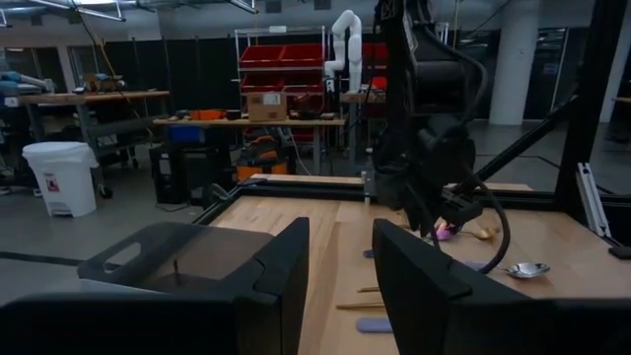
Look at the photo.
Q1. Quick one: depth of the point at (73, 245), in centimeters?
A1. 240.3 centimeters

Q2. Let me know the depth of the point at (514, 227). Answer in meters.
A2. 0.615 meters

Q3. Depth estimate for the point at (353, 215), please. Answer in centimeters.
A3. 67.0 centimeters

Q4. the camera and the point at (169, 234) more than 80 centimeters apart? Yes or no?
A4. no

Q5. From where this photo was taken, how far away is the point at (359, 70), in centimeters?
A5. 259.8 centimeters

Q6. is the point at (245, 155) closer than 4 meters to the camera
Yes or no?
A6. yes

